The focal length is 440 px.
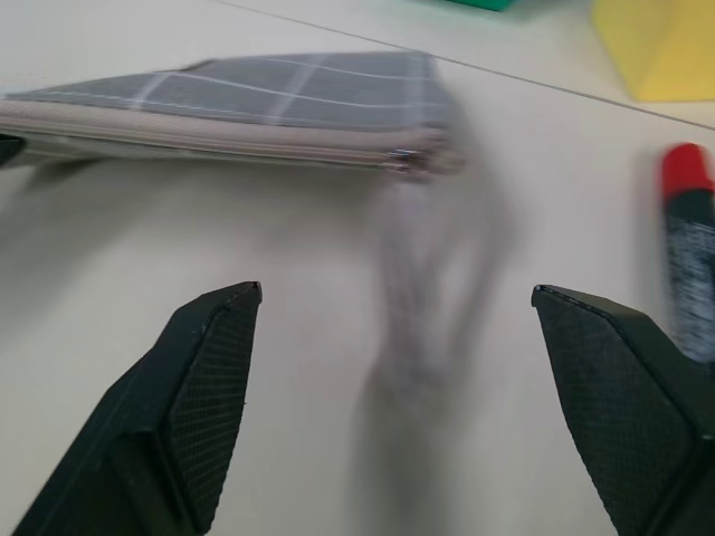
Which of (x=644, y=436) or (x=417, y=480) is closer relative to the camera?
(x=644, y=436)

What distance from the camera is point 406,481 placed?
0.124 m

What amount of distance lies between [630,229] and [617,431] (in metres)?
0.147

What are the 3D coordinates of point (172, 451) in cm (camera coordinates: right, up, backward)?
(-2.4, -2.5, -5.9)

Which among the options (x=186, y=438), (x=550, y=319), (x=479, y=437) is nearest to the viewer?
(x=186, y=438)

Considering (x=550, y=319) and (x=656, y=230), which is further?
(x=656, y=230)

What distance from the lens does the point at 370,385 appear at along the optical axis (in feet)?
0.463

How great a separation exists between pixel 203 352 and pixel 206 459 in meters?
0.017

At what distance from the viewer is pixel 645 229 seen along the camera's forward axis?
187mm

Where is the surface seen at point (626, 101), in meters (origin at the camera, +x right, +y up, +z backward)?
(0.161, 0.098, -0.256)

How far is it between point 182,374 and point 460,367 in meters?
0.102

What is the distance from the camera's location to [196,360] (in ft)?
0.214

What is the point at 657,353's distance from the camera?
0.217ft

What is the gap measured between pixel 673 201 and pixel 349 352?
0.155 metres

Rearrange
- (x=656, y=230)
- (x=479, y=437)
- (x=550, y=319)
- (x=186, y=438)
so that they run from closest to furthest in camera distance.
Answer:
(x=186, y=438) → (x=550, y=319) → (x=479, y=437) → (x=656, y=230)

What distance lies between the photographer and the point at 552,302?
9.3 cm

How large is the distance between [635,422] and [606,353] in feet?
0.039

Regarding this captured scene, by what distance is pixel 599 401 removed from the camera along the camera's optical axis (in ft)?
0.242

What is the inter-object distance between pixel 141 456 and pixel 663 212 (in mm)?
218

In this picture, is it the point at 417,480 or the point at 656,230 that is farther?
the point at 656,230

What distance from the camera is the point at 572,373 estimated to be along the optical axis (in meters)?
0.083

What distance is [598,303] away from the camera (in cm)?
8.1

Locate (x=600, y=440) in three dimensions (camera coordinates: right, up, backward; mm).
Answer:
(42, -29, -73)
